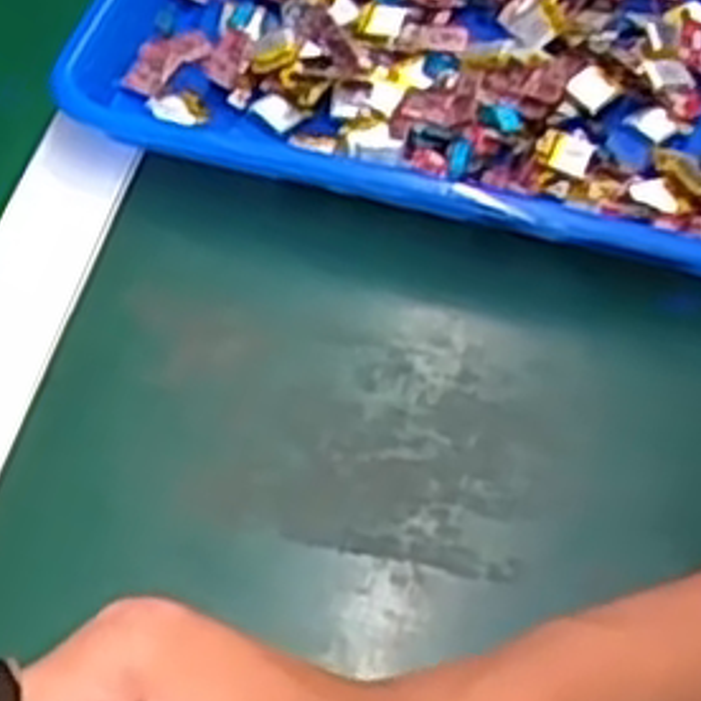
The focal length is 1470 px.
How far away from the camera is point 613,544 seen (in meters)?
0.485

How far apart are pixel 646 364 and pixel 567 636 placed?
19.5cm

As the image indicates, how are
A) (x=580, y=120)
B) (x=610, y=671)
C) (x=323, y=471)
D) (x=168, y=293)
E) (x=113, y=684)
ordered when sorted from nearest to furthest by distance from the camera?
(x=113, y=684)
(x=610, y=671)
(x=323, y=471)
(x=168, y=293)
(x=580, y=120)

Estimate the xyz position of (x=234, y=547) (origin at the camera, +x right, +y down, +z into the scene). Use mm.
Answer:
(-37, 64, 472)

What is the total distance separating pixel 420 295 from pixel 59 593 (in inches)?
7.62

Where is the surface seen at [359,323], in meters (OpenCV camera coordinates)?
(0.003, -0.010, 0.545)

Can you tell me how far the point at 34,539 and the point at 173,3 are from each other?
27.4cm

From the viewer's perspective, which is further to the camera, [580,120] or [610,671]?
[580,120]

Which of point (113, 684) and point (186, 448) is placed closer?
point (113, 684)

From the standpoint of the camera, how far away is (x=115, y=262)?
1.812ft

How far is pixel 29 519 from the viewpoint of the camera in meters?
0.468

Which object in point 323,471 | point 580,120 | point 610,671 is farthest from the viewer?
point 580,120

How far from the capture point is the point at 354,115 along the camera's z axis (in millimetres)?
602

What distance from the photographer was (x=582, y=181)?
0.581 m

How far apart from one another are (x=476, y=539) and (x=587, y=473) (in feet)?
0.162

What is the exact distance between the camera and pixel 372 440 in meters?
0.507

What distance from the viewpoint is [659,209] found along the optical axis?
566 millimetres

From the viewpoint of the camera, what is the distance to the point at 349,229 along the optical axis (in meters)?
0.587

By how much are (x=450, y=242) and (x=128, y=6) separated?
178 mm

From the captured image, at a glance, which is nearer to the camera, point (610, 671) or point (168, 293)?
point (610, 671)

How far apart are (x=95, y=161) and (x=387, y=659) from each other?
24.9 centimetres

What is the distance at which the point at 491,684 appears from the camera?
0.363 m

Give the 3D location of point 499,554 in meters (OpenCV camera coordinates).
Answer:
(0.048, 0.067, 0.479)
